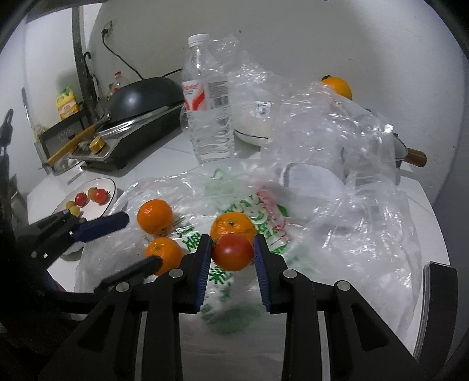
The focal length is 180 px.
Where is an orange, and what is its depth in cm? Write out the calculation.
Pixel: (233, 227)
Opposite edges: (213, 224), (255, 229)
Apparent size = sqrt((255 - 213)**2 + (229 - 224)**2) = 42 px
Actual size ~ 4.0 cm
Depth = focal length * actual size / apparent size = 180 * 4.0 / 42 = 17.1 cm
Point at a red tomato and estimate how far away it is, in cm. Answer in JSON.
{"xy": [232, 252], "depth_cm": 11.1}
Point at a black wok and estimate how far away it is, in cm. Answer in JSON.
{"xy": [141, 97], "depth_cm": 41.5}
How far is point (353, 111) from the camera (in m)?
0.13
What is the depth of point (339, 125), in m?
0.13
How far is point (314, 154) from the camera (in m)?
0.16
